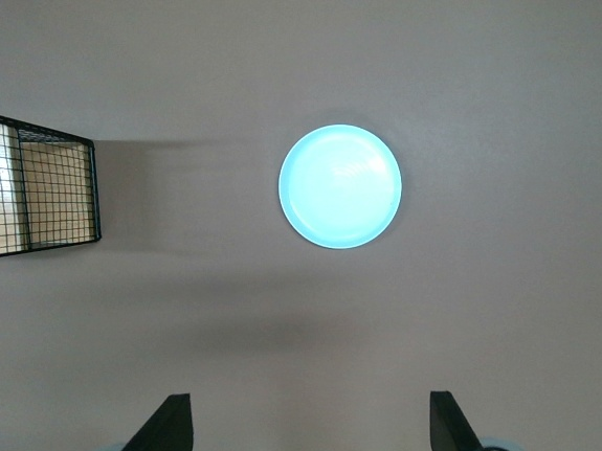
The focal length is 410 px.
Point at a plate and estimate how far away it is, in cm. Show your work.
Location: (340, 187)
Edges: (339, 125), (339, 248)
Span in the image = 248 − 125 = 123 px
Actual span ≈ 18.7 cm
Distance = focal length × actual span / span in the image = 410 × 18.7 / 123 = 62.3 cm
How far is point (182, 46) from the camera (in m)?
0.604
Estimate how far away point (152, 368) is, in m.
0.674
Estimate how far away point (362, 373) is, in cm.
66.7
